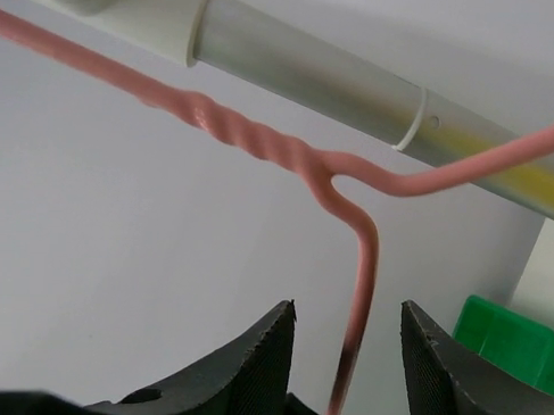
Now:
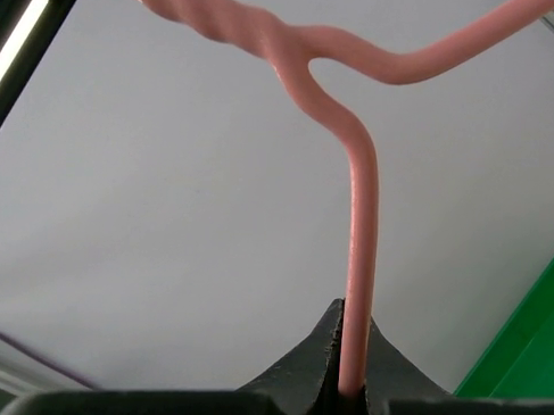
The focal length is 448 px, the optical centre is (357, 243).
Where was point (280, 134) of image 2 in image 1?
[157, 264]
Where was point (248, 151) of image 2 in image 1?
[130, 287]
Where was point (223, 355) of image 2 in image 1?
out of view
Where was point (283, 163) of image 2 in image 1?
[167, 289]
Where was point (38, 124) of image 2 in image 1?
out of view
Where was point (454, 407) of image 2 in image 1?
on the gripper
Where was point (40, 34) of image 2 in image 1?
out of view
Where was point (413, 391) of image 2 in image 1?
on the gripper
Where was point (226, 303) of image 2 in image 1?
out of view
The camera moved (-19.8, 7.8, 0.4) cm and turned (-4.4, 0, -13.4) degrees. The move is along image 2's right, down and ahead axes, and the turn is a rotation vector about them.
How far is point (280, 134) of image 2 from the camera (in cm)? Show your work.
Same point in image 1: (157, 264)
Lens distortion: small
Corrected for the turn = (157, 264) rotated by (4.4, 0, 13.4) degrees = (161, 183)
Parallax in x = 161 - 280 = -119 px
Pixels from centre = 161 - 357 = -196 px
Depth = (focal length * move right - pixels from centre * move ahead) / parallax = (448 * (-19.8) - (-196) * 0.4) / (-119) = (-8870.4 - (-78.4)) / (-119) = -8792 / (-119) = 73.9 cm
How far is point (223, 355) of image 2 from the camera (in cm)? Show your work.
Same point in image 1: out of view, so can't triangulate
Depth ~ 80.5 cm
